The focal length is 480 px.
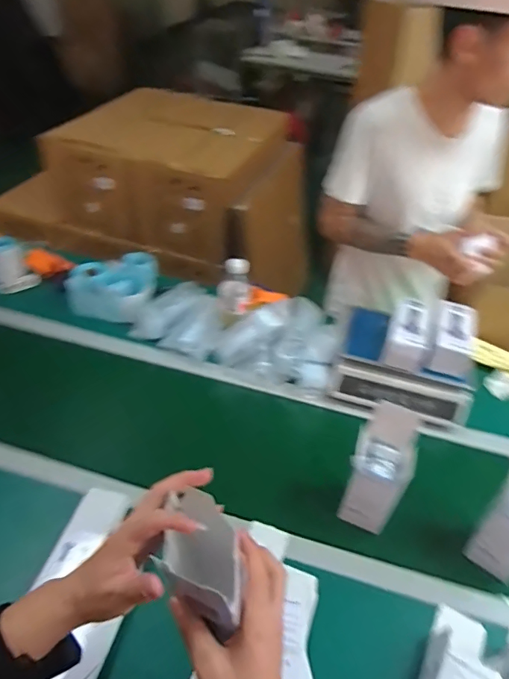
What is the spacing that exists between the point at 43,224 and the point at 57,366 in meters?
1.251

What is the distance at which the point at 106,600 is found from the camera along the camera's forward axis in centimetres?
41.6

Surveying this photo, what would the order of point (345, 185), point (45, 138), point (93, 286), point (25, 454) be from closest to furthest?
point (25, 454) < point (345, 185) < point (93, 286) < point (45, 138)

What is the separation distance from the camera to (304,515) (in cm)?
121.5

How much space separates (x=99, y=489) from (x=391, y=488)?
0.505 m

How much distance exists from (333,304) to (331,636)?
819mm

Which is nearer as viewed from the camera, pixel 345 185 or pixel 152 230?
pixel 345 185

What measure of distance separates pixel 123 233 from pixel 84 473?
57.94 inches

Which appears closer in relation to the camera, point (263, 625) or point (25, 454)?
point (263, 625)

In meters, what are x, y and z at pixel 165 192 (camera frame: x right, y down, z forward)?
(-0.342, -0.565, 1.841)

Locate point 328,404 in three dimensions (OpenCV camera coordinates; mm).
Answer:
(164, 145, 1069)

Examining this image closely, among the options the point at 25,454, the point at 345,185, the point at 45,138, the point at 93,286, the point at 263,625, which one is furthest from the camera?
the point at 45,138

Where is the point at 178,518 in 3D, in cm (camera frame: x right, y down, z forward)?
(-6.8, 16.0, 42.9)

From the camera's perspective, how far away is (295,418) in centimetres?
126.6

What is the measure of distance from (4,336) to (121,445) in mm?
398

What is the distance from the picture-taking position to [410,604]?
0.762m

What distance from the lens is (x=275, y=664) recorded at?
40.3 cm

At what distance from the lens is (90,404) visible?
4.031 ft

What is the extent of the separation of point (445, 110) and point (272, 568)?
924 millimetres

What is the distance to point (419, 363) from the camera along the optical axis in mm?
979

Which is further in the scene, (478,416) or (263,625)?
(478,416)

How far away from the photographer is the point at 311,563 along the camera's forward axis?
0.802 meters

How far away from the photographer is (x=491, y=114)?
1008 millimetres
